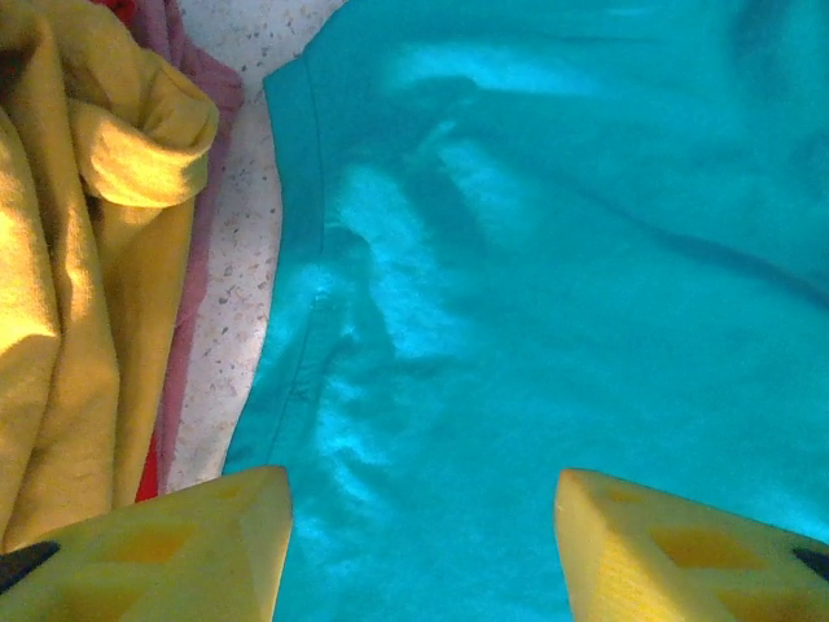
Tell me whether the fabric at [108, 135] has to head closer to the camera or farther from the camera to reach the cloth at [553, 255].
farther

vertically in the picture, does the fabric at [108, 135] go down or up to reach the cloth at [553, 255]?
down

Based on this photo, does the end effector appear right of the fabric at [108, 135]? Answer yes or no.
yes

In the wrist camera image, does the fabric at [108, 135] need to be moved right or left to be at the cloth at [553, 255]?
right

